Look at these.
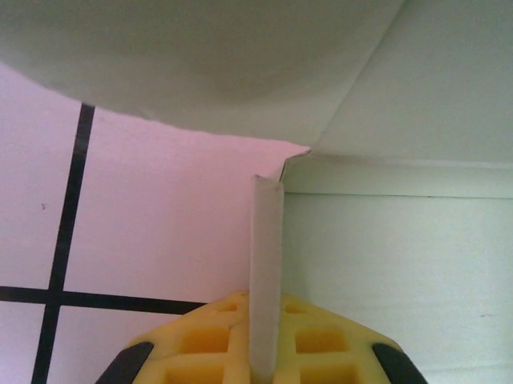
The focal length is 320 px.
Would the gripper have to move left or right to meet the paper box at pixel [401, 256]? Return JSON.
{"value": "right"}

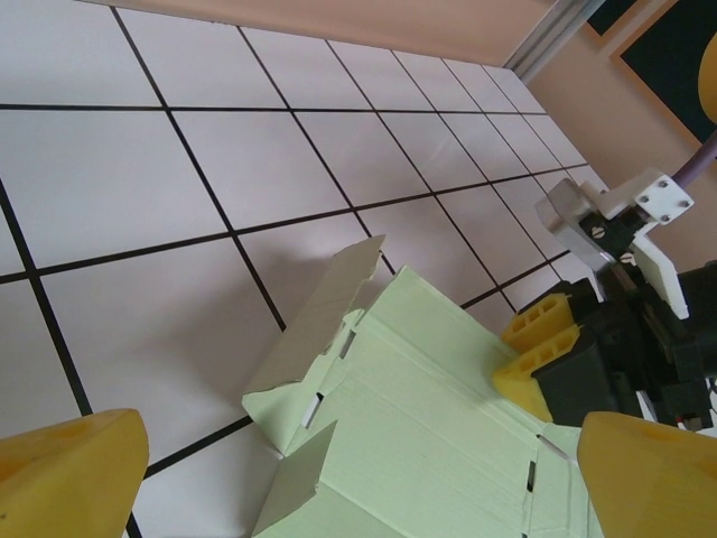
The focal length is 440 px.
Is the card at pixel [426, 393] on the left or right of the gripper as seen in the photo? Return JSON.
{"value": "right"}

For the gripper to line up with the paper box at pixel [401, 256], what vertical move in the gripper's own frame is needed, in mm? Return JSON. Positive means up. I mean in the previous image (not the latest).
{"up_mm": 13}

